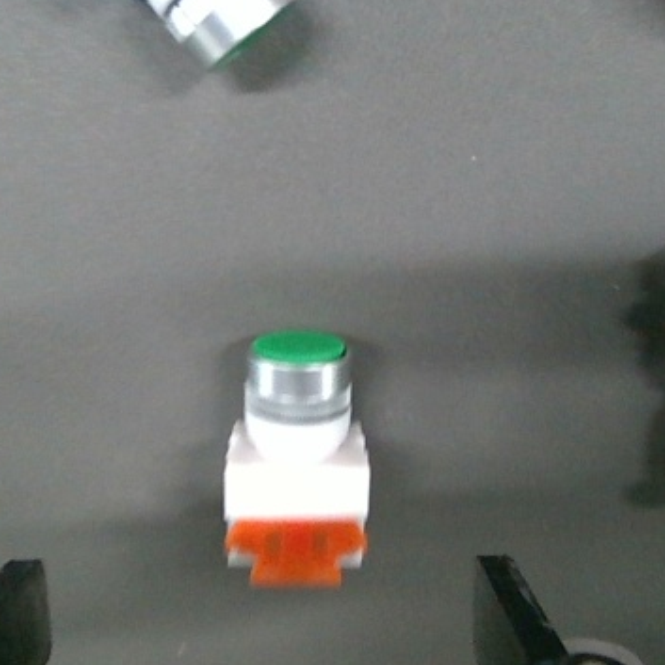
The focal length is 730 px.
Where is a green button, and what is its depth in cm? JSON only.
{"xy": [296, 349], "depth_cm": 18.6}
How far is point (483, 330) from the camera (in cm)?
20.2
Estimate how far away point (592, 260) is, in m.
0.197
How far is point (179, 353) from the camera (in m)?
0.202
